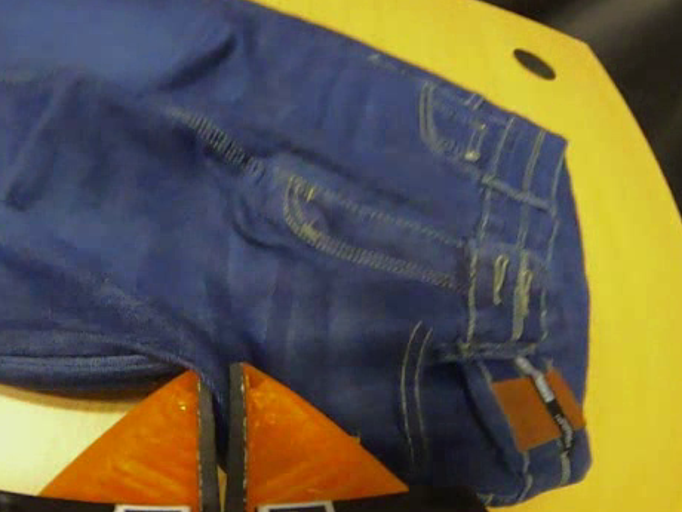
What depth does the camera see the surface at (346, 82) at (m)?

Around 0.328 m

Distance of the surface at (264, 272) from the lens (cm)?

Around 22.3 cm

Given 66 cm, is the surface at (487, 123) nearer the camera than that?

Yes

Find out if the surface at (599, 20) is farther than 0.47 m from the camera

Yes

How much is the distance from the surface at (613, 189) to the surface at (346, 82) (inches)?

Around 11.0 in

